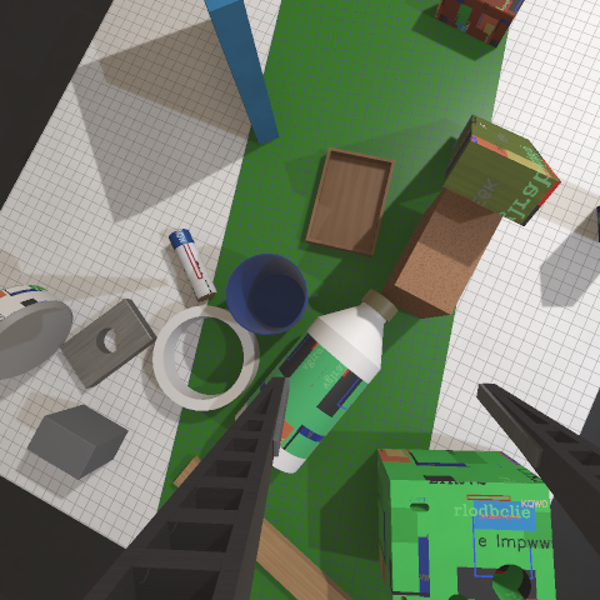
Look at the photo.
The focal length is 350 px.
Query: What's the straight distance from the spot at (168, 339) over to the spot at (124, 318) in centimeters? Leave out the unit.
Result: 5.5
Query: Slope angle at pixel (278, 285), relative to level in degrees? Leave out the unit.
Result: 0
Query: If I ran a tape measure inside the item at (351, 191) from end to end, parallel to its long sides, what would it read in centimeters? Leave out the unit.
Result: 9.0
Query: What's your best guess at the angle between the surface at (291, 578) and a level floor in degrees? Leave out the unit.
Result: 0
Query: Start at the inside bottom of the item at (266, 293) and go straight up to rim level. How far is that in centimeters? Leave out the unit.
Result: 6.4
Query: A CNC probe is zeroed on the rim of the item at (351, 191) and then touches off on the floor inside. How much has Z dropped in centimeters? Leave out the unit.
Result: 0.8
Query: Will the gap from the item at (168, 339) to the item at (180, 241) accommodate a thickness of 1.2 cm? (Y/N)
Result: N
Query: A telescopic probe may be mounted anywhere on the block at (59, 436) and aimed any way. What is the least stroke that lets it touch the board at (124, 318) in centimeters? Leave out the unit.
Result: 2.0
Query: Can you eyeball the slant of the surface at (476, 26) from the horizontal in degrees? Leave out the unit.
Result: 90
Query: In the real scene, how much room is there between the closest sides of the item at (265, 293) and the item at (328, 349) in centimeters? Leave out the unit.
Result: 1.0
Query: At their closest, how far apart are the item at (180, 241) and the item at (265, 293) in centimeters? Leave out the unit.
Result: 3.1
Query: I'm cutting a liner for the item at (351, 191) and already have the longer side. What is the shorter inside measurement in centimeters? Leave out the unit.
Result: 6.0
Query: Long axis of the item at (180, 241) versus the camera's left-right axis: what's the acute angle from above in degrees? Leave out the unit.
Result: 64
